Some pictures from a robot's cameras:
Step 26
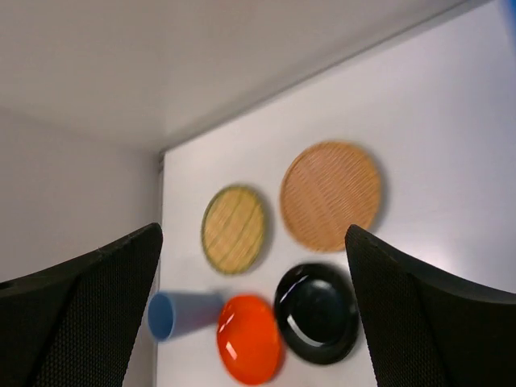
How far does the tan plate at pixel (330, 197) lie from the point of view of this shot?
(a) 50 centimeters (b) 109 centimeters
(a)
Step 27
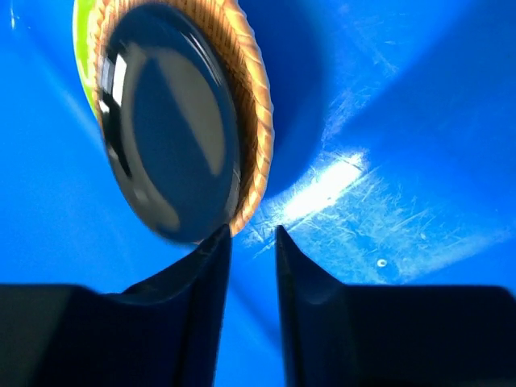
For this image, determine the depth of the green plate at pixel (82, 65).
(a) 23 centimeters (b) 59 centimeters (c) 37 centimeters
(a)
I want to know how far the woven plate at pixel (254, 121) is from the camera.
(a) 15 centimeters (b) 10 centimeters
(a)
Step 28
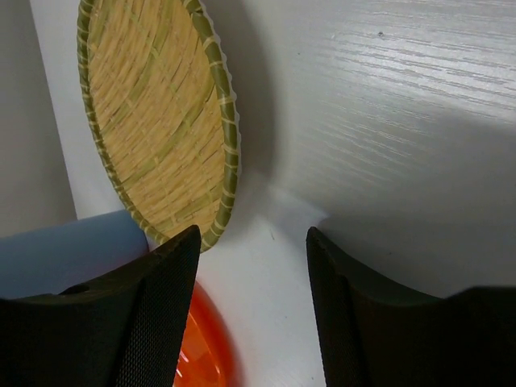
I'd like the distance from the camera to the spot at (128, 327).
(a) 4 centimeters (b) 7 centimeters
(b)
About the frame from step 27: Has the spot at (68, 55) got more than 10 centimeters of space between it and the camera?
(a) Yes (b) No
(a)
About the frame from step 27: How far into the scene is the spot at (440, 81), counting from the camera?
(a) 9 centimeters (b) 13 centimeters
(b)
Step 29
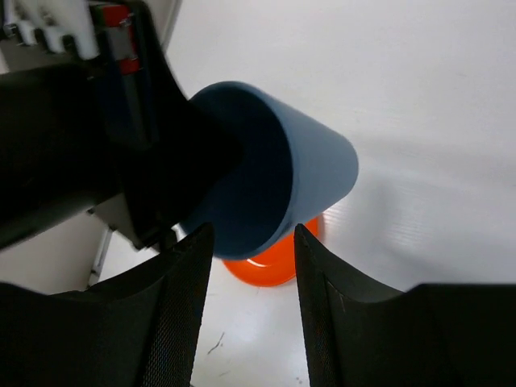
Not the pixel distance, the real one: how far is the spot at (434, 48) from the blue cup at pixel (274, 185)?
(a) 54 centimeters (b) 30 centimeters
(b)
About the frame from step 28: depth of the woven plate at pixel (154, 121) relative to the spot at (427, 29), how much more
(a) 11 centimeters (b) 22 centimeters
(a)
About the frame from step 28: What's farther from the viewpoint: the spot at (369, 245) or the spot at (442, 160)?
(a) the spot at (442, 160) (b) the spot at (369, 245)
(b)
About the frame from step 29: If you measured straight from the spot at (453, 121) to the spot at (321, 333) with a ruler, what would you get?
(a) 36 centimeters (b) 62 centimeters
(a)
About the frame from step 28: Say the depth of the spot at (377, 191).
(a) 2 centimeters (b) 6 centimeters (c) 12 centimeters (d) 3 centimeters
(c)
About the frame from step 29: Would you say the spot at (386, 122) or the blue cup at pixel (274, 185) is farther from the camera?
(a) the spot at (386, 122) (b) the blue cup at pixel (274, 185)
(a)
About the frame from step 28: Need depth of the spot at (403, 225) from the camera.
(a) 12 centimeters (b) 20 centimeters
(a)
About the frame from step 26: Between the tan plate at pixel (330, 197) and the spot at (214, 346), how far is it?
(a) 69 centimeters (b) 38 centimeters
(b)
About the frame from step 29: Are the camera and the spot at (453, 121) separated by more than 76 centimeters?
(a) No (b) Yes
(a)
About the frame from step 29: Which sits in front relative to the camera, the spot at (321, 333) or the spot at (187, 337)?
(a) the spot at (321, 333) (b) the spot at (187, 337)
(a)
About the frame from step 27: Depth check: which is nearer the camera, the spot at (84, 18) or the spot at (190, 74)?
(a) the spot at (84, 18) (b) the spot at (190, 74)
(b)
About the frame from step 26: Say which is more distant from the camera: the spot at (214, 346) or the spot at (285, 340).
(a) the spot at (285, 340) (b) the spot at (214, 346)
(b)
